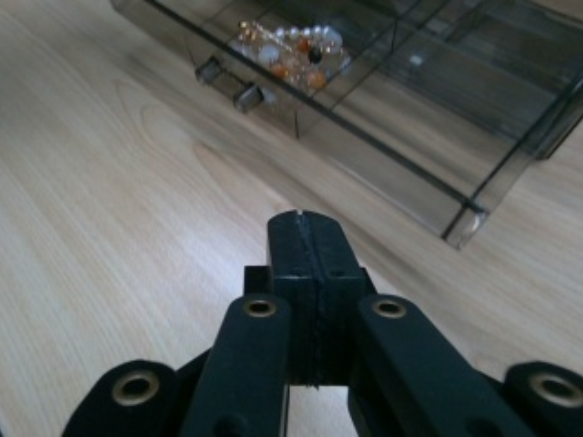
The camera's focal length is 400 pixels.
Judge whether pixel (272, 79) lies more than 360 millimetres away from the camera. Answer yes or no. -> No.
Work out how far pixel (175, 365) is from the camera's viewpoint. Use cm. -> Around 14.1 centimetres.
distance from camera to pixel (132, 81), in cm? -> Around 22.6 centimetres.
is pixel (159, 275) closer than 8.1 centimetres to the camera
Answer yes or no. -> No.
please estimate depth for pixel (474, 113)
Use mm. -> Around 215 millimetres.
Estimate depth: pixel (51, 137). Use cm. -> Around 19.9 centimetres.
